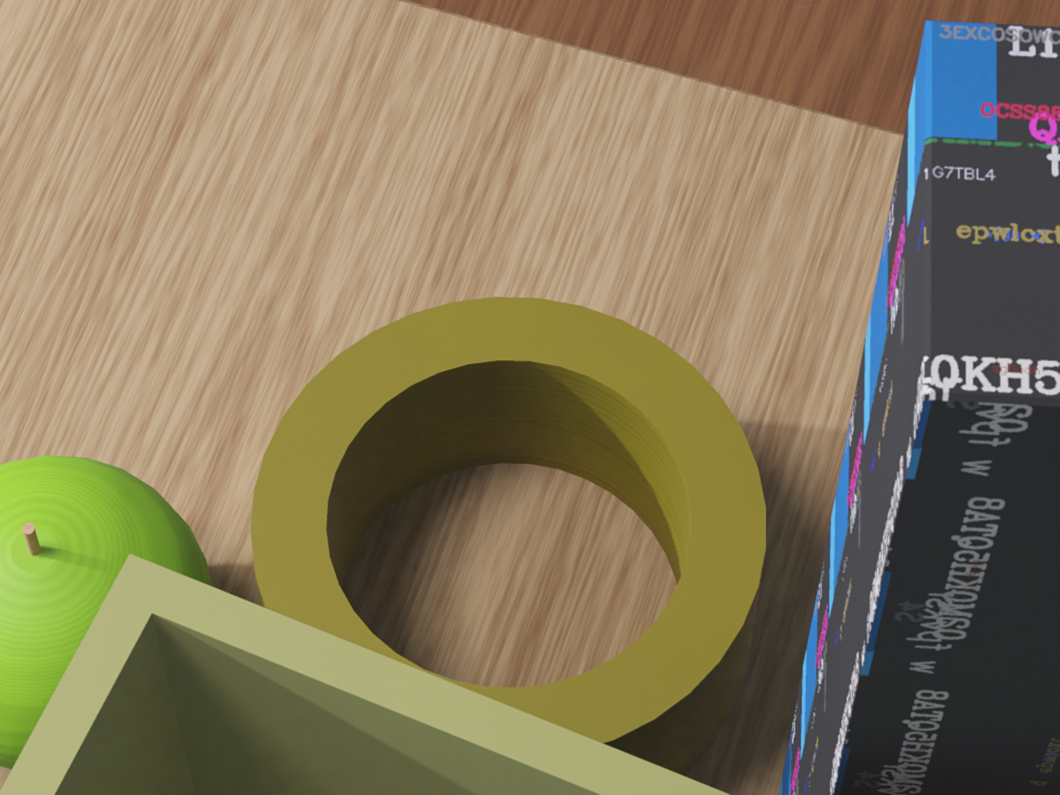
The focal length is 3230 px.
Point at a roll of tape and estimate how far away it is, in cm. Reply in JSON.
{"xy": [546, 415], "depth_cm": 71.1}
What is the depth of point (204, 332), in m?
0.749
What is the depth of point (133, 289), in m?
0.755
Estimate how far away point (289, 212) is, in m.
0.765
